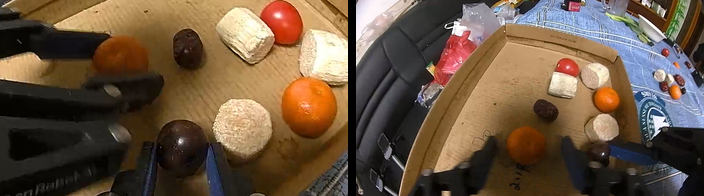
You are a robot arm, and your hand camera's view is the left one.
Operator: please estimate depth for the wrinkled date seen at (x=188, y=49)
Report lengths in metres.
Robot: About 0.155 m from the camera.
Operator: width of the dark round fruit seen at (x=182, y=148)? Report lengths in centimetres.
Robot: Approximately 2.4 cm.
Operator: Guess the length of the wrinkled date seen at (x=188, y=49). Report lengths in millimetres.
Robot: I'd guess 27 mm.
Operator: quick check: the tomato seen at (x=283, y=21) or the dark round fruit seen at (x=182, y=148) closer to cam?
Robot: Looks like the dark round fruit.
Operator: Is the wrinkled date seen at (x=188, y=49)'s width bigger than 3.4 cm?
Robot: No
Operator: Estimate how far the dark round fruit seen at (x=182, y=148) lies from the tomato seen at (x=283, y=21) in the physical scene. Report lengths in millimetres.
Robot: Straight line: 108 mm.
